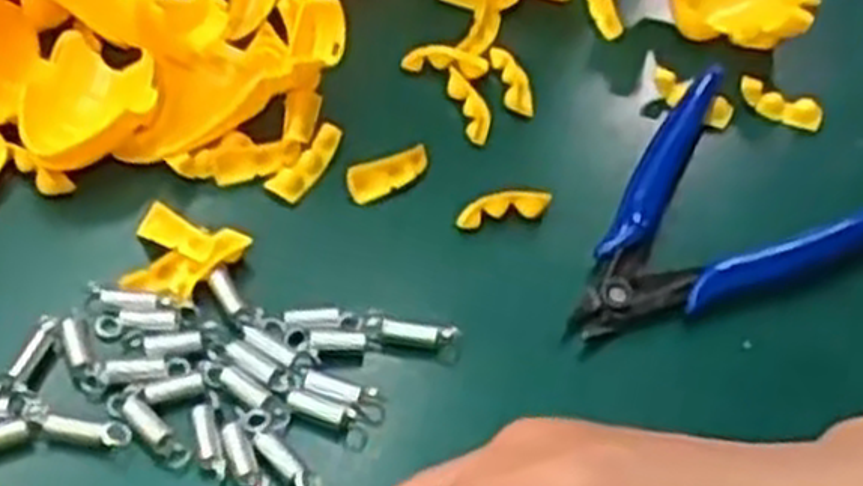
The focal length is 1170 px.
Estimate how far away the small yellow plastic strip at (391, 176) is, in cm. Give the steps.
Endpoints: (346, 189), (428, 163)
Physical span ≈ 2.7 cm
Span in the image = √((428 − 346)² + (189 − 163)²) = 86 px
Distance from the camera = focal length × physical span ÷ span in the image = 1170 × 2.7 ÷ 86 = 36.7 cm
